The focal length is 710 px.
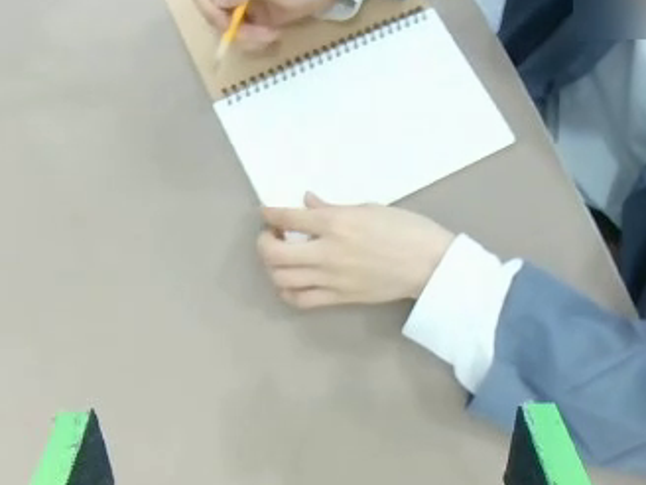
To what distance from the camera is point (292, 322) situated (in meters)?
0.537

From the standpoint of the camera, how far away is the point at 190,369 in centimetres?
52.9

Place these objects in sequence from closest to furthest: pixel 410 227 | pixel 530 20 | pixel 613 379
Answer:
1. pixel 613 379
2. pixel 410 227
3. pixel 530 20

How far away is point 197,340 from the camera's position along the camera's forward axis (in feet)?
1.753

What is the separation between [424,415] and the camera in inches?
20.36

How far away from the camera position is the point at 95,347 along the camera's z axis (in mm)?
533

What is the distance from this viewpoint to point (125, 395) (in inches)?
20.64

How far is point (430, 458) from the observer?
1.669 feet

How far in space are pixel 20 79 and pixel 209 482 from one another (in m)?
0.383

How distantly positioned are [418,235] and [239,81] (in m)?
0.209

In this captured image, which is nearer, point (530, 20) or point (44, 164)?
point (44, 164)

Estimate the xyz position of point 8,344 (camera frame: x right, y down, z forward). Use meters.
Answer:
(-0.253, 0.080, 0.535)

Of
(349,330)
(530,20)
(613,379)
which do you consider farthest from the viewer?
(530,20)

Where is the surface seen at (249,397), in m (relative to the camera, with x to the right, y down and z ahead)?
(-0.056, 0.114, 0.523)

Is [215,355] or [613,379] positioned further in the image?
[215,355]

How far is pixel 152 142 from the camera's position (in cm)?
57.6

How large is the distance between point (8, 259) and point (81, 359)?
0.107 meters

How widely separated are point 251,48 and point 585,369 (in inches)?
14.43

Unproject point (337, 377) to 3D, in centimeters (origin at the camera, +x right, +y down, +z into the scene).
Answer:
(1.0, 10.0, 52.6)

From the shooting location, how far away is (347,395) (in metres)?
0.522

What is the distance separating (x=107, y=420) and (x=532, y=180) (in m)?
0.386

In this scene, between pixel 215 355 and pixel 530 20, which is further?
pixel 530 20

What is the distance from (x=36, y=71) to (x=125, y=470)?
0.351 m
